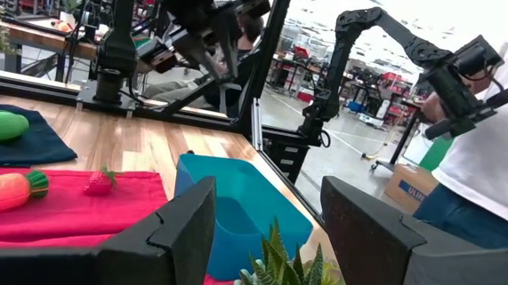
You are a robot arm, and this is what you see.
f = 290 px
Were this image turned on its side clockwise, would the carrot be shown below or above the strawberry located at 100,186?
above
If the carrot were turned to face the strawberry located at 100,186, would it be facing to the left or right in the photo?
right
Poking the red cloth located at 69,218 so it moves toward the image's vertical centre line: right or left side?
left
To move the red cloth located at 69,218 closer to the middle of the picture, which way would it have to go, right or left?
right
